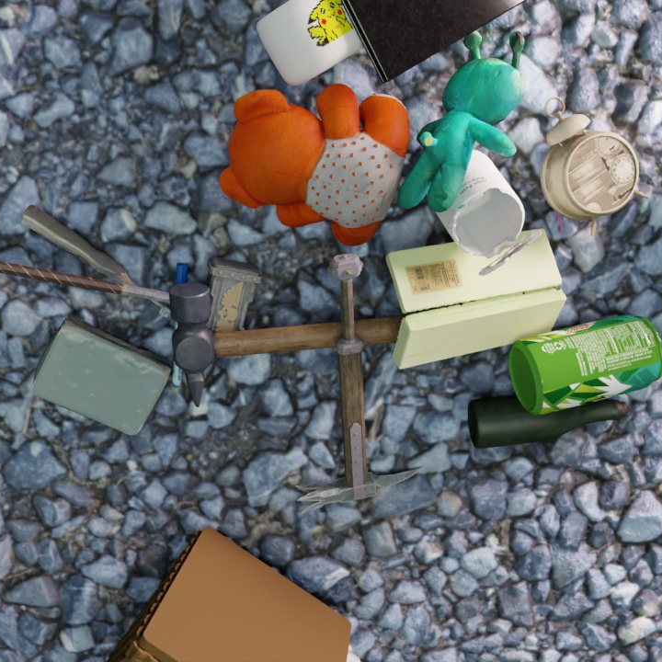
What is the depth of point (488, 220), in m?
0.786
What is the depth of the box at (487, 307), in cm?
87.6
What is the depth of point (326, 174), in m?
0.791
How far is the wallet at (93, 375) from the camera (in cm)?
91.8
